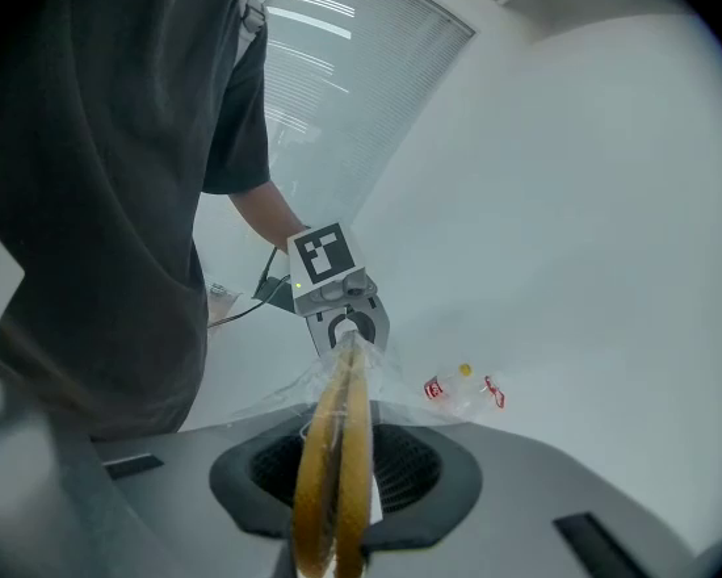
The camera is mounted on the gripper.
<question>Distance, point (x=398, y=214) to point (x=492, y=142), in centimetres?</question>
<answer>Around 57.3 centimetres.</answer>
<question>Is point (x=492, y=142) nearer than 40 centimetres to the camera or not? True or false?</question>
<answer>false</answer>
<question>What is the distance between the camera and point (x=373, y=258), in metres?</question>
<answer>Roughly 1.151 metres from the viewpoint.</answer>
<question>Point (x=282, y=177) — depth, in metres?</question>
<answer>It's roughly 1.089 metres from the lens.</answer>
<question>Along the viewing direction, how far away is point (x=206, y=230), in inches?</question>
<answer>Roughly 44.2 inches.</answer>
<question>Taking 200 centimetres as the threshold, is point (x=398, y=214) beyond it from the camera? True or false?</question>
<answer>false</answer>
